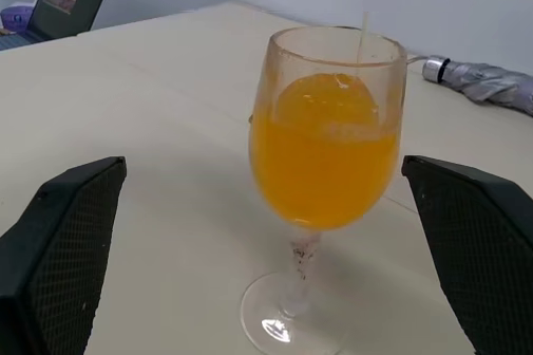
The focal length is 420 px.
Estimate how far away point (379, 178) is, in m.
0.182
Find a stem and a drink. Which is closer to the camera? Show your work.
Stem: at (294, 303), depth ~ 25.8 cm
Drink: at (325, 153), depth ~ 16.9 cm
Comparison: 16.9 < 25.8
Closer: drink
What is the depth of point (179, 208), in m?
0.335
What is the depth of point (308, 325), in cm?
24.6
